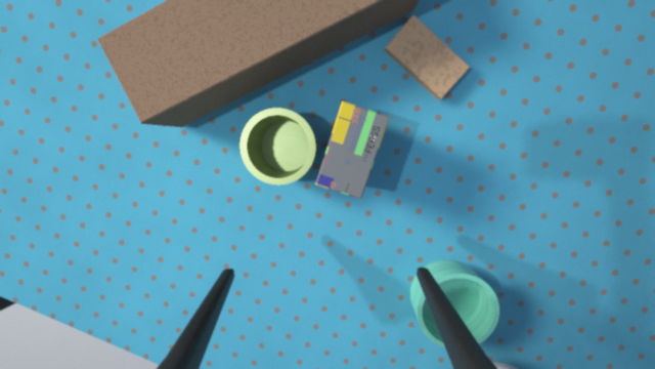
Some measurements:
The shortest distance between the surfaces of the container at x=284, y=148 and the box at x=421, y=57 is 7 centimetres.
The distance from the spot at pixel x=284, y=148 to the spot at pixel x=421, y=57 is 12 centimetres.
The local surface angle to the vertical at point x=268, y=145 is 90°.
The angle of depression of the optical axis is 82°.
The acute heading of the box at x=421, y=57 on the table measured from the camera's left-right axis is 41°.
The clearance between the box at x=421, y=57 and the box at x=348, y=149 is 4 centimetres.
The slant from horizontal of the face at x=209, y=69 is 0°.
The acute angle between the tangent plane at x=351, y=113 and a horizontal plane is 0°.
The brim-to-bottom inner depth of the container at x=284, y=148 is 3 centimetres.
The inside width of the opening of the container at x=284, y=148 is 4 centimetres.
